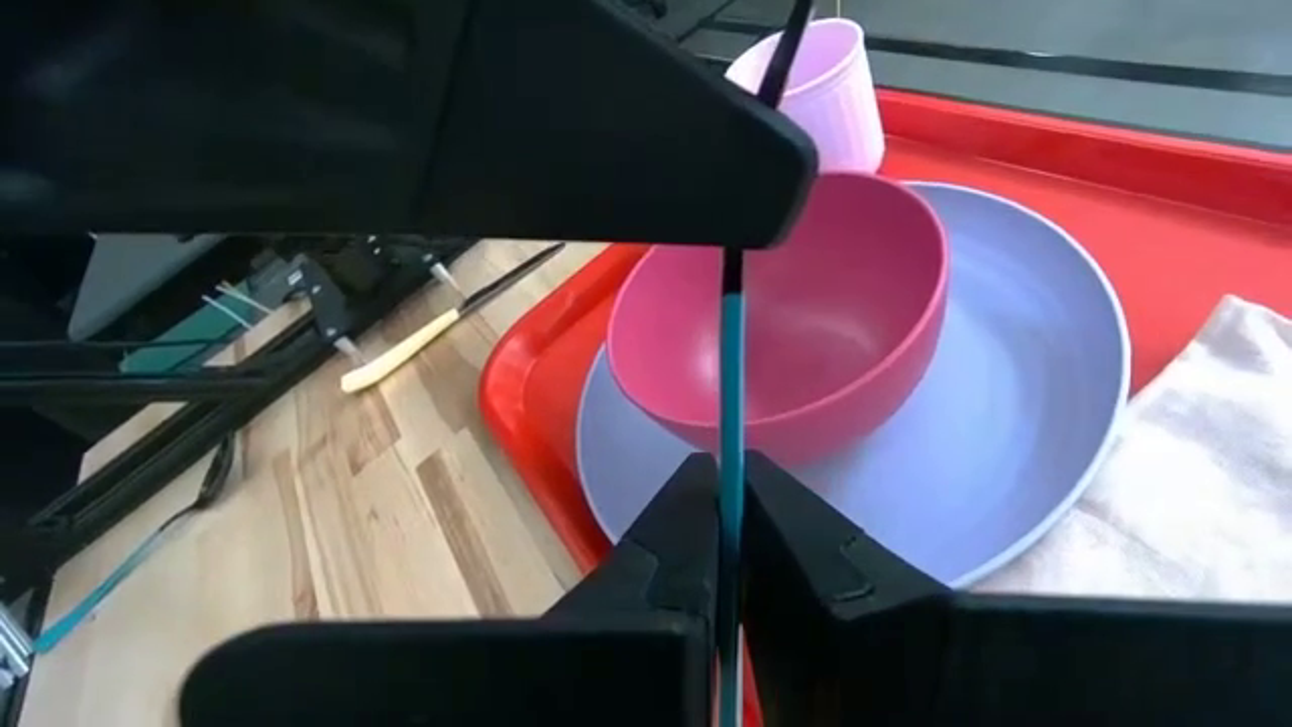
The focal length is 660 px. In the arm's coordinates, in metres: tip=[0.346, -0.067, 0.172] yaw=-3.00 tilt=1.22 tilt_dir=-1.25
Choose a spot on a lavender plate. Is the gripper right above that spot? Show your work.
Lavender plate: at (957, 483)
Going straight down, the gripper lands: below the picture
Error right in the picture ≈ 0.042 m
Error up in the picture ≈ 0.098 m
Picture right, in the arm's axes = (cos(yaw), sin(yaw)) = (cos(-3.00), sin(-3.00)) = (-0.990, -0.141)
Picture up, in the arm's axes = (-sin(yaw), cos(yaw)) = (0.141, -0.990)
Move = error right × picture right + error up × picture up = 0.042 × (-0.990, -0.141) + 0.098 × (0.141, -0.990) = (-0.028, -0.103) m
New position = tip + move = (0.346, -0.067) + (-0.028, -0.103) = (0.318, -0.170) m
Distance to move = √((-0.028)² + (-0.103)²) = 0.107 m
Lined up (within 0.02 m)? 0.107 ≥ 0.02, so no
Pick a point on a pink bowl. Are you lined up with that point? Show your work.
Pink bowl: at (844, 291)
Going straight down, the gripper lands: below the picture
Error right in the picture ≈ 0.025 m
Error up in the picture ≈ 0.190 m
Picture right, in the arm's axes = (cos(yaw), sin(yaw)) = (cos(-3.00), sin(-3.00)) = (-0.990, -0.141)
Picture up, in the arm's axes = (-sin(yaw), cos(yaw)) = (0.141, -0.990)
Move = error right × picture right + error up × picture up = 0.025 × (-0.990, -0.141) + 0.190 × (0.141, -0.990) = (0.002, -0.192) m
New position = tip + move = (0.346, -0.067) + (0.002, -0.192) = (0.348, -0.259) m
Distance to move = √(0.002² + (-0.192)²) = 0.192 m
Lined up (within 0.02 m)? 0.192 ≥ 0.02, so no
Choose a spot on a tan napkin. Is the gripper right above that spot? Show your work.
Tan napkin: at (1177, 526)
Going straight down, the gripper lands: below the picture
Error right in the picture ≈ 0.104 m
Error up in the picture ≈ 0.060 m
Picture right, in the arm's axes = (cos(yaw), sin(yaw)) = (cos(-3.00), sin(-3.00)) = (-0.990, -0.141)
Picture up, in the arm's axes = (-sin(yaw), cos(yaw)) = (0.141, -0.990)
Move = error right × picture right + error up × picture up = 0.104 × (-0.990, -0.141) + 0.060 × (0.141, -0.990) = (-0.095, -0.074) m
New position = tip + move = (0.346, -0.067) + (-0.095, -0.074) = (0.251, -0.141) m
Distance to move = √((-0.095)² + (-0.074)²) = 0.120 m
Lined up (within 0.02 m)? 0.120 ≥ 0.02, so no
